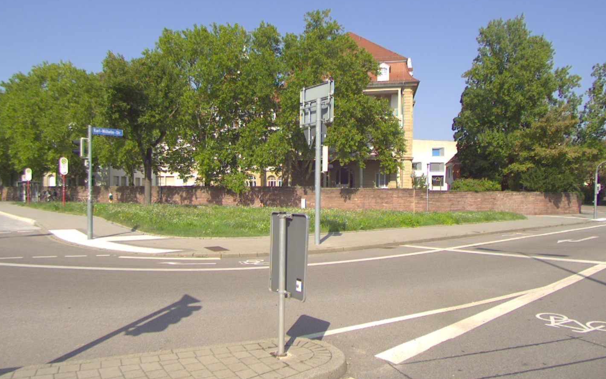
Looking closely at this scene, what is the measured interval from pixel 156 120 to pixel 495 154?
55425mm

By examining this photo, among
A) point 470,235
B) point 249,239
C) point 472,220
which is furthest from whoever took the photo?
point 472,220

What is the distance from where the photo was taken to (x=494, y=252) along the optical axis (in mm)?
13058

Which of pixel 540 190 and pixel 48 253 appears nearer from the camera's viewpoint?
pixel 48 253

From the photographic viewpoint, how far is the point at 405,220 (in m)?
21.7

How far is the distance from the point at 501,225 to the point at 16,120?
2223 inches

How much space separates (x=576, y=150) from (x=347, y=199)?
74.4 feet

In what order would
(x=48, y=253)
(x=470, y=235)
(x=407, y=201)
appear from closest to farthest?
(x=48, y=253) → (x=470, y=235) → (x=407, y=201)

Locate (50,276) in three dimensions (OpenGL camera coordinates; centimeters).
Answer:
(-462, -153, -740)

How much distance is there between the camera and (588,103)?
154 feet

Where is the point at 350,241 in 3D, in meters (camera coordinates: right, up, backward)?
(1.59, -1.69, -14.58)

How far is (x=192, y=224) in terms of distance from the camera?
15574 mm

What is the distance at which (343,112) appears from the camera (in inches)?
1518

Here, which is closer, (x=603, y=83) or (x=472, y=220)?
(x=472, y=220)

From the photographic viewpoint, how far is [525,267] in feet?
33.2

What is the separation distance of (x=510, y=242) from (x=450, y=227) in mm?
5584

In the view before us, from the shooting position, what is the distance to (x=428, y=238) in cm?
1694

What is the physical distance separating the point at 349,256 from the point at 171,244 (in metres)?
5.33

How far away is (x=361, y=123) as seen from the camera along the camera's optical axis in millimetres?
42223

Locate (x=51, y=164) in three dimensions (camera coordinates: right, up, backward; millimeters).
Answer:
(-31132, 3004, -50309)

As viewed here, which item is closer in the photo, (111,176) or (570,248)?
(570,248)

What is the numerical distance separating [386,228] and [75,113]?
134 ft

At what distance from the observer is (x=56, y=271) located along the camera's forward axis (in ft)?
26.1
